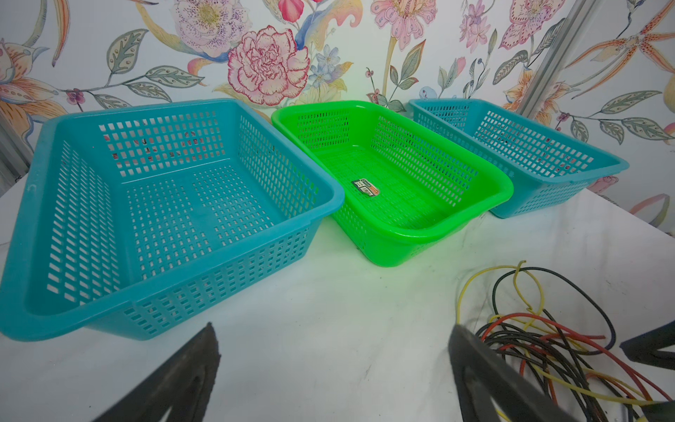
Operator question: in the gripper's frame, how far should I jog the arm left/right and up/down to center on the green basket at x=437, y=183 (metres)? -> The sideways and vertical offset from the gripper's axis to the green basket at x=437, y=183 is 0.190 metres right and 0.076 metres down.
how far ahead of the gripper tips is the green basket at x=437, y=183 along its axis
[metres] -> Something like 0.345 metres.
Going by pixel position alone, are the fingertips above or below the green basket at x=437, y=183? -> In the photo, the fingertips are below the green basket at x=437, y=183.
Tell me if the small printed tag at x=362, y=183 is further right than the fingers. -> Yes.
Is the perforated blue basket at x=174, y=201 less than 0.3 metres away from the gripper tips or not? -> No.
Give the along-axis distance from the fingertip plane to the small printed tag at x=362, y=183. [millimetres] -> The small printed tag at x=362, y=183: 365 millimetres.
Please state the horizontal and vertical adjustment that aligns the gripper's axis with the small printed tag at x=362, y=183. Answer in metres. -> To line the gripper up with the small printed tag at x=362, y=183 in its own frame, it should move 0.054 metres right and 0.083 metres down.
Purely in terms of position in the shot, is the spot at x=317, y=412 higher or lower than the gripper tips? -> In the shot, the spot at x=317, y=412 appears lower than the gripper tips.
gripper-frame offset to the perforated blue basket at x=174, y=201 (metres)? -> You'd move 0.251 metres left, 0.074 metres down and 0.273 metres forward.
